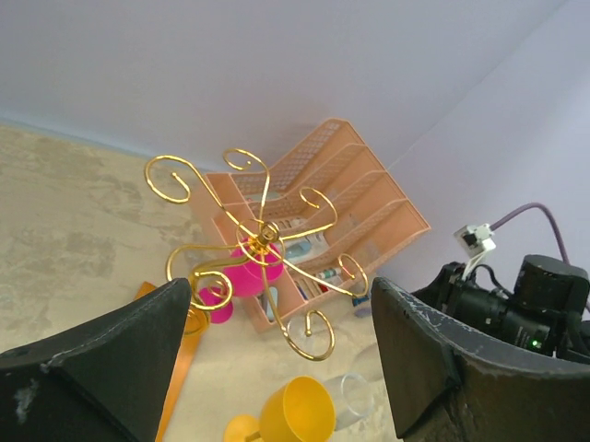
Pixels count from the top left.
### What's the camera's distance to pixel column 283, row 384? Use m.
0.645 m

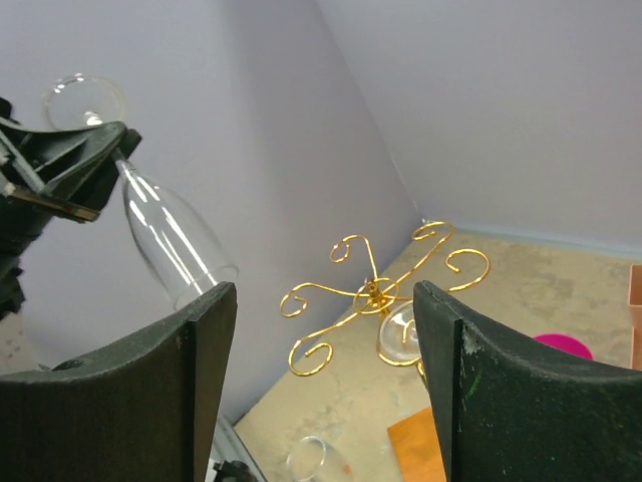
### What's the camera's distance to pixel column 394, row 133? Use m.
0.985 m

